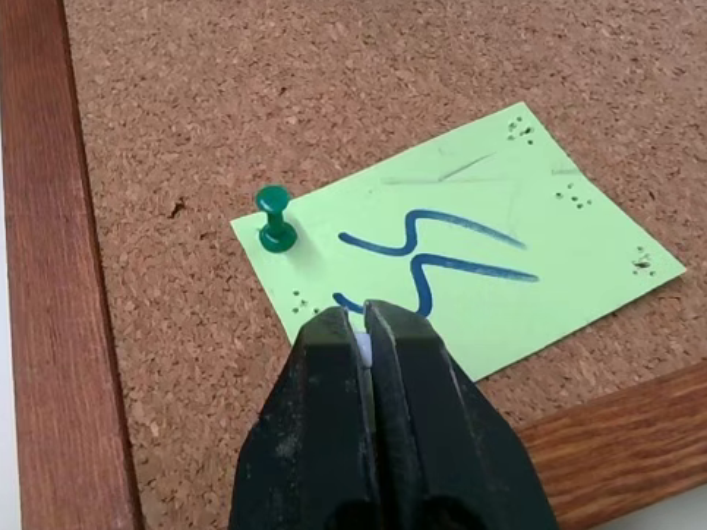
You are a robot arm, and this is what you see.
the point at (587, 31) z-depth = 6.3 in
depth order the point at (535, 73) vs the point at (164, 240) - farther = The point at (535, 73)
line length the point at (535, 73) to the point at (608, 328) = 2.7 in
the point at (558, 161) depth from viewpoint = 5.3 in
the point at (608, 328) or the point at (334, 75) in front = The point at (608, 328)
